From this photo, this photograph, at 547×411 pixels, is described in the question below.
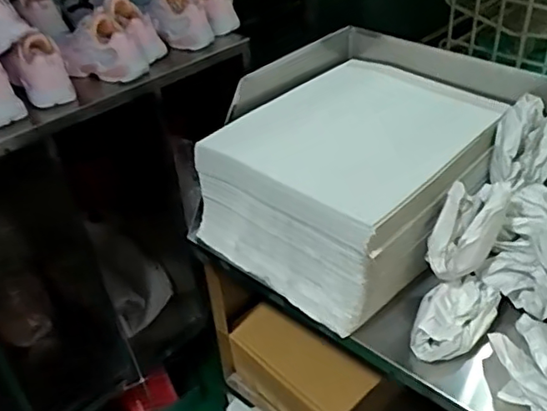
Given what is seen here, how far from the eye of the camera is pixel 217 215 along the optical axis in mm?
838

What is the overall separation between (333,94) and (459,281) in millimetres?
352

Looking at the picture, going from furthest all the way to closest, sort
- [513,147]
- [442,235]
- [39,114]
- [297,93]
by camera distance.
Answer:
1. [39,114]
2. [297,93]
3. [513,147]
4. [442,235]

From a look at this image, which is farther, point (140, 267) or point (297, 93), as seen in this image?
point (140, 267)

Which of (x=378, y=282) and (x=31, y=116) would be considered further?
(x=31, y=116)

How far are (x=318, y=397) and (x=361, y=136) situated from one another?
416 millimetres

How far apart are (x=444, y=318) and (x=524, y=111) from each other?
32.1 centimetres

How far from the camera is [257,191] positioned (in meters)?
0.759

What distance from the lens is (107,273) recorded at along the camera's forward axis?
1.517 metres

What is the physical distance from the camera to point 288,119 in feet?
2.812

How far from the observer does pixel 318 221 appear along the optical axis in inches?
27.26

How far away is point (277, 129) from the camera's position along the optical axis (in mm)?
856

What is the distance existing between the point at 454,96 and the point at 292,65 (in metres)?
0.252

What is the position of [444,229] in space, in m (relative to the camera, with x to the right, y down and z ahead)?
(0.199, 0.028, 0.671)

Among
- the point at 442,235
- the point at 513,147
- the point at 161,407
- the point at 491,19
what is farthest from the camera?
the point at 491,19

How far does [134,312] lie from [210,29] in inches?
28.25

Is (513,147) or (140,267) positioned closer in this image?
(513,147)

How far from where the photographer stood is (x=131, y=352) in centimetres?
142.4

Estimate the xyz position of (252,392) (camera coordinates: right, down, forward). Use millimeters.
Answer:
(-37, 332, 1043)

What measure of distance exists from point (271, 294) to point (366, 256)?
17.7 cm

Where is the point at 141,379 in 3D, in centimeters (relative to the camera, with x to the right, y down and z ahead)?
(-31.0, 41.0, 139.5)

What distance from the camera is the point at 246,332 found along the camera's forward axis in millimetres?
1015

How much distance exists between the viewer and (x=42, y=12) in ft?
3.998
